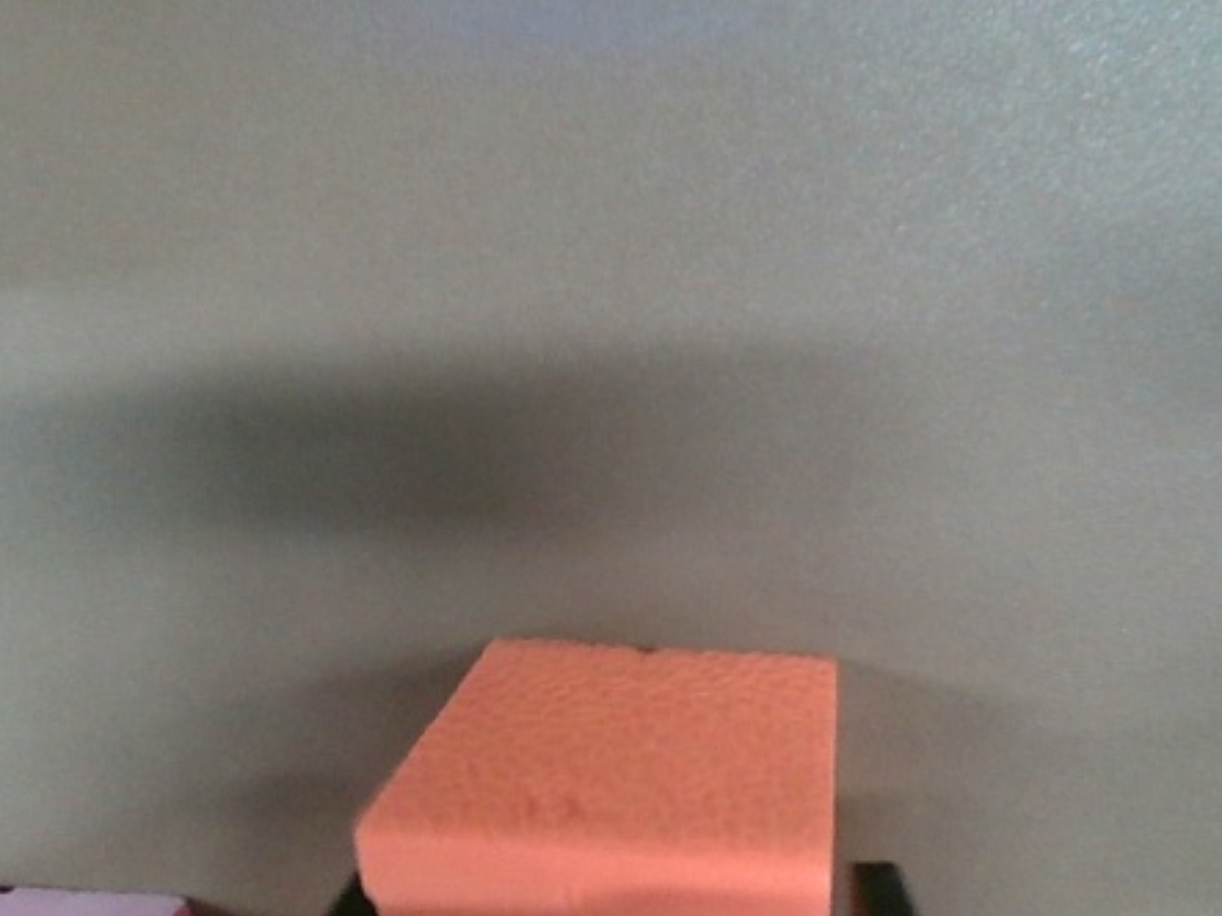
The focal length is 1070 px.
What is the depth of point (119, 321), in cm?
17.7
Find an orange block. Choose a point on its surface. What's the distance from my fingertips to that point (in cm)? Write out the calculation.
Where the fingertips would meet: pixel (628, 900), depth ≈ 16.4 cm
Orange block: pixel (597, 851), depth ≈ 12.6 cm
Forward = object depth − fingertip depth = 12.6 − 16.4 = -3.8 cm
Right of the fingertips ≈ -0.1 cm
Down from the fingertips ≈ -2.0 cm
Straight-line distance = √(forward² + right² + down²) = √((-3.8)² + (-0.1)² + (-2.0)²) = 4.3 cm
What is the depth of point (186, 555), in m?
0.187
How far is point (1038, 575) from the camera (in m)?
0.169
